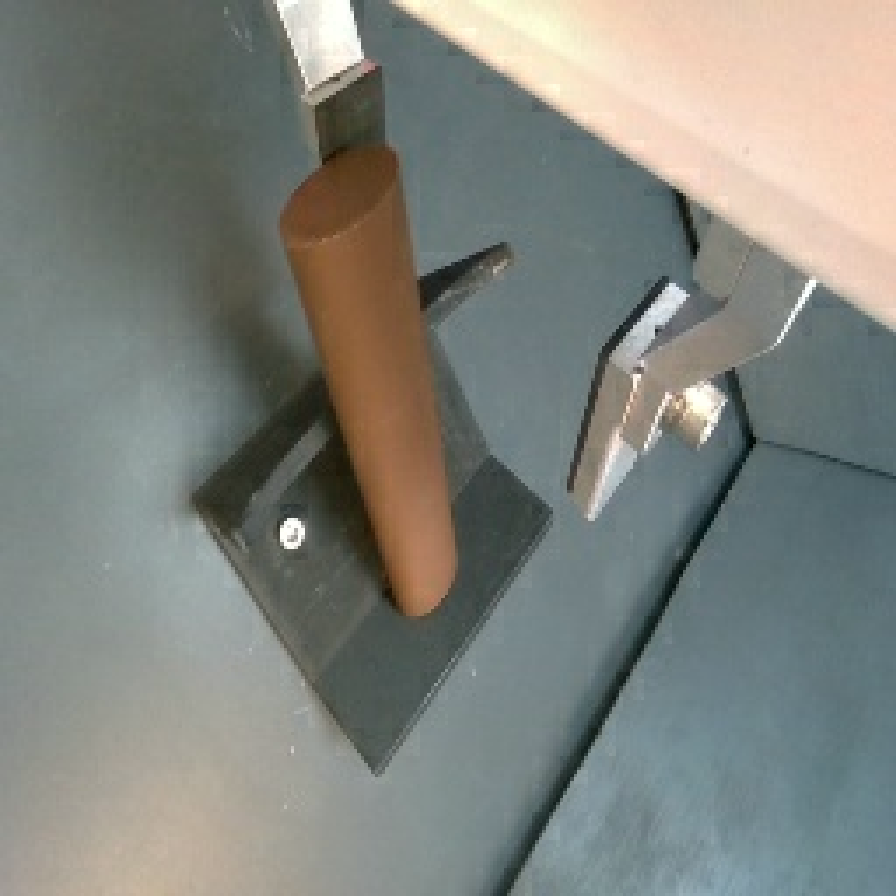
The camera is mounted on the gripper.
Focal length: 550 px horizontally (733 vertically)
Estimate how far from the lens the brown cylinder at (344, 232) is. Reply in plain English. Looks like 124 mm.
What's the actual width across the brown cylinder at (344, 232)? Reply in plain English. I'd estimate 31 mm.
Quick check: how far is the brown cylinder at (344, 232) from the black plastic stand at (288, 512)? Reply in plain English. The distance is about 121 mm.
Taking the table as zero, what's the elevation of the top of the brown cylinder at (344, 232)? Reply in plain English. It reaches 112 mm.
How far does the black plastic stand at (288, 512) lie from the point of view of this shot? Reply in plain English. The depth is 223 mm.
